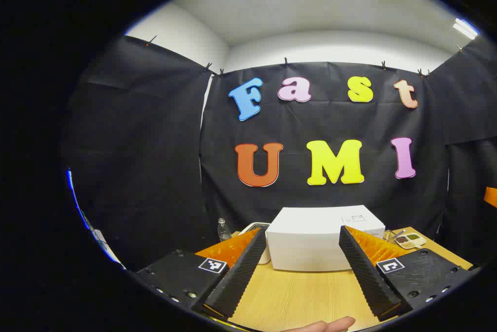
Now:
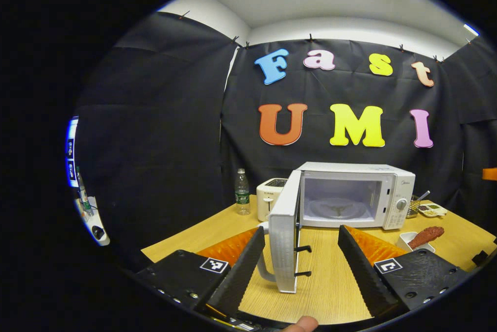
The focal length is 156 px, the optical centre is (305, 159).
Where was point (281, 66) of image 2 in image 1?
[255, 98]
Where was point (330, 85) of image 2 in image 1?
[306, 119]
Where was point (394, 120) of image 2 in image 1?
[374, 152]
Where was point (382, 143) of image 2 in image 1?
[361, 179]
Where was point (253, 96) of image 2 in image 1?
[229, 133]
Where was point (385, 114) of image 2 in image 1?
[365, 147]
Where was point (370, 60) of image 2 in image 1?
[348, 85]
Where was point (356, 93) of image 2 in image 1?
[334, 125]
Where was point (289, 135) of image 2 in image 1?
[267, 177]
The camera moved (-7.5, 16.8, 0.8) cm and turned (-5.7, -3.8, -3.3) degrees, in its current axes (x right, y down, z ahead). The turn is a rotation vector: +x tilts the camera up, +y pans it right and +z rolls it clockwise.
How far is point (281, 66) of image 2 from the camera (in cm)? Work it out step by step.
Same point in image 1: (255, 98)
Lens distortion: too large to triangulate
Depth by eye ≈ 90.7 cm
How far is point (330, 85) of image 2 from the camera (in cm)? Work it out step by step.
Same point in image 1: (306, 119)
Lens distortion: too large to triangulate
Depth by eye ≈ 89.0 cm
